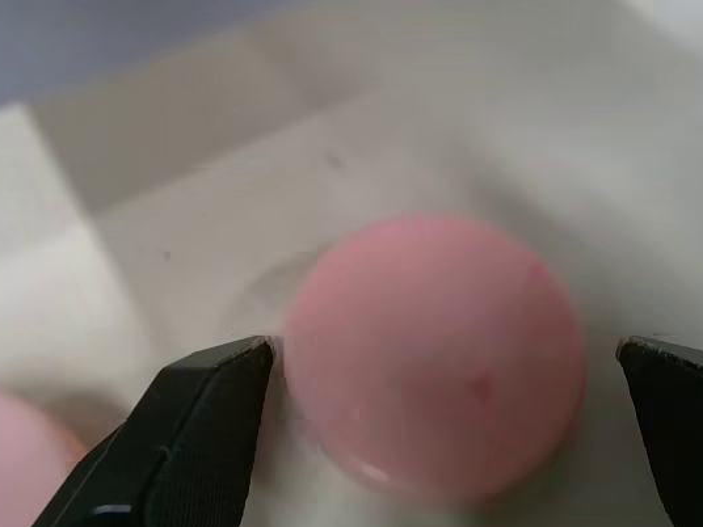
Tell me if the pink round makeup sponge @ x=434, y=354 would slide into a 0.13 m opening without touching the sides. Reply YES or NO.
YES
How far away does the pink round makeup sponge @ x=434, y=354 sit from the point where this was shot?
That's 0.088 m.
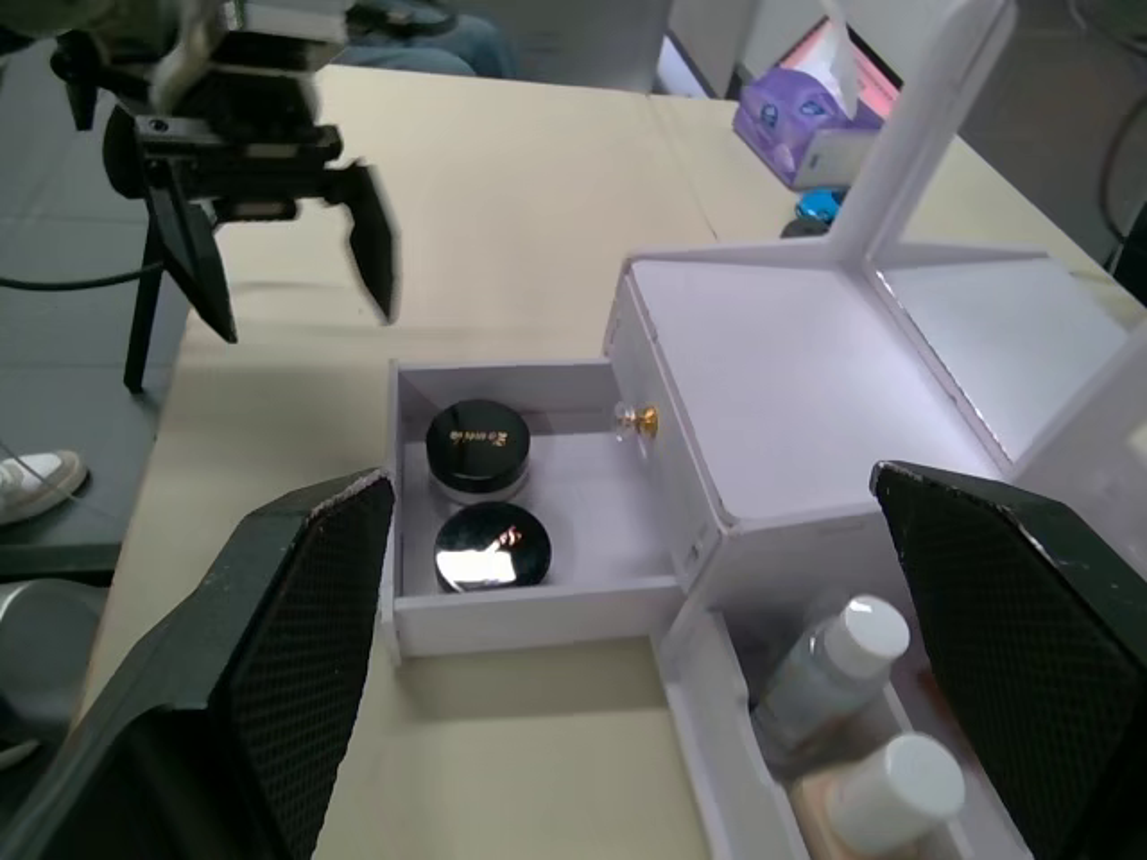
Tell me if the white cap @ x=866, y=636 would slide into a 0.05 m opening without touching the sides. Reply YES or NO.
YES
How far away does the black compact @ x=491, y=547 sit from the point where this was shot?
That's 0.313 m.
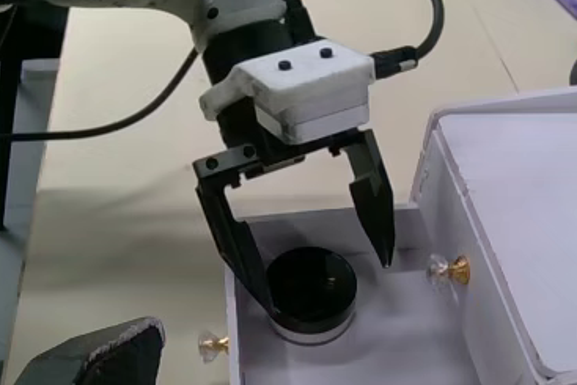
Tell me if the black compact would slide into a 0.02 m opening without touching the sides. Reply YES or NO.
NO
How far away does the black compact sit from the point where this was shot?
That's 0.343 m.
